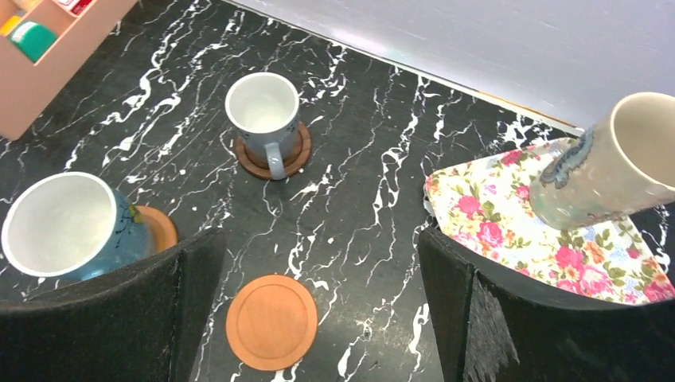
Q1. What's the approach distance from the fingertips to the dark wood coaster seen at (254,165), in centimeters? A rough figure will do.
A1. 20 centimeters

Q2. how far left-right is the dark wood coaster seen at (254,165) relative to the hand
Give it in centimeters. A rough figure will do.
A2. 9 centimeters left

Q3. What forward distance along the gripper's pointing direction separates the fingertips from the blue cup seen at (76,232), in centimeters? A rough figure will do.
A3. 8 centimeters

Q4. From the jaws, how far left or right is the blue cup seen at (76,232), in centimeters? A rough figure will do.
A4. 21 centimeters left

